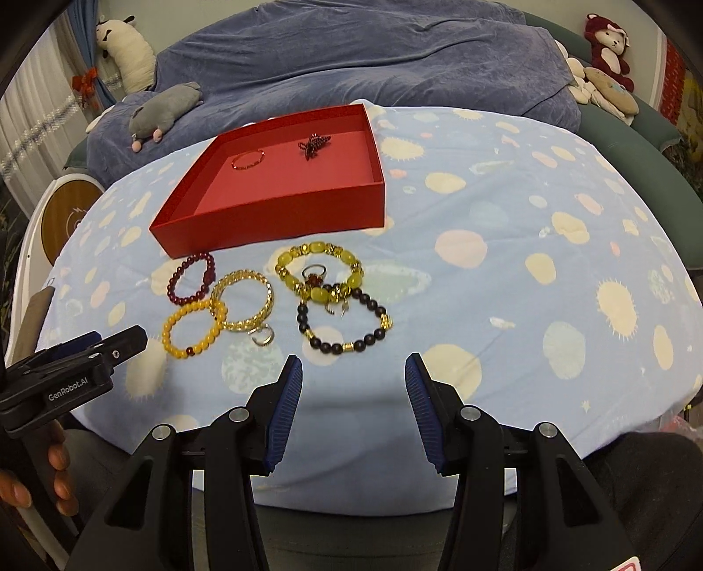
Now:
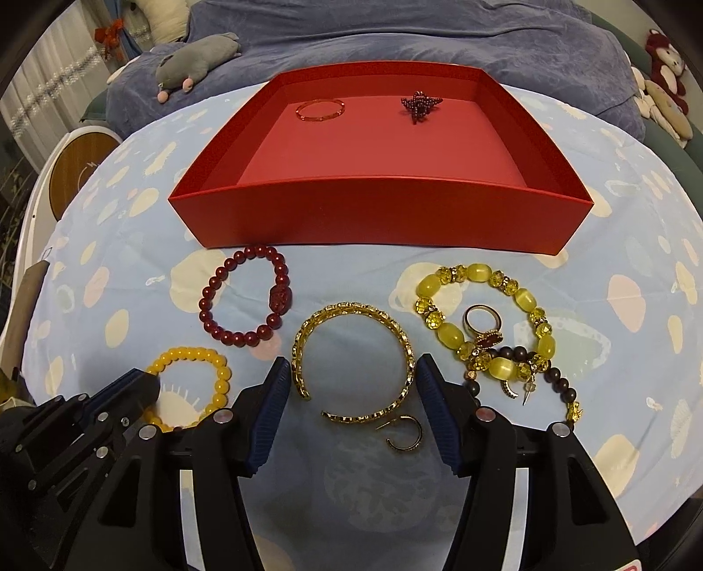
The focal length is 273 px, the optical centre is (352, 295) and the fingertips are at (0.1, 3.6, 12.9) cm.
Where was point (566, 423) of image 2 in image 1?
[380, 330]
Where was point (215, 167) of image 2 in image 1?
[178, 206]
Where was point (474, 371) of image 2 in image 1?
[305, 300]
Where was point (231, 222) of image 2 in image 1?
[184, 239]
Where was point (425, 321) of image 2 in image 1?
[280, 277]
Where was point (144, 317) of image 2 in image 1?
[134, 303]
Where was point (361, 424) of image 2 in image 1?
[241, 331]
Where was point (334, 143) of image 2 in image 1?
[251, 184]
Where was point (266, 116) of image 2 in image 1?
[211, 168]
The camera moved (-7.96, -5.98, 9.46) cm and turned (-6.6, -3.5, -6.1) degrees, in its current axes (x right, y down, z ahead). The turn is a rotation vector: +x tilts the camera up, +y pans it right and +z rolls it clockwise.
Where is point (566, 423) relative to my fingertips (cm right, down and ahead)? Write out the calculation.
Match in image 1: (380, 330)
Lens distortion: too large to triangulate
Estimated depth ≈ 9.6 cm
Right of the camera ≈ 11.0 cm
Down from the camera ≈ 6.6 cm
From the fingertips = (right, down, depth) − fingertips = (11.0, 6.6, 9.6) − (0.1, 3.6, 12.9) = (10.9, 3.0, -3.3) cm
Between the fingers? no
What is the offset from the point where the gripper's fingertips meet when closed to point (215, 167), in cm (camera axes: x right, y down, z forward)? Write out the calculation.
Match in image 1: (178, 206)
Lens distortion: too large to triangulate
Estimated depth ≈ 17.0 cm
Right of the camera ≈ -10.3 cm
Down from the camera ≈ -9.6 cm
From the fingertips = (right, down, depth) − fingertips = (-10.3, -9.6, 17.0) − (0.1, 3.6, 12.9) = (-10.4, -13.2, 4.1) cm
Between the fingers? no
